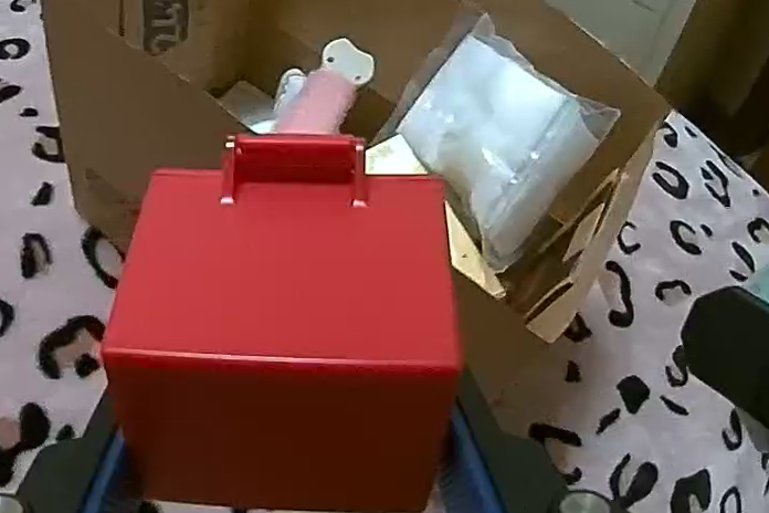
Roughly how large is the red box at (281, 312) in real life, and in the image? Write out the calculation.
Physical size ~ 6.0 cm
Endpoints: (281, 136), (281, 509)
Size in pixels = 509 - 136 = 373 px
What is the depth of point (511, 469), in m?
0.085
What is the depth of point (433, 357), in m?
0.084
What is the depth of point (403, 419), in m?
0.088
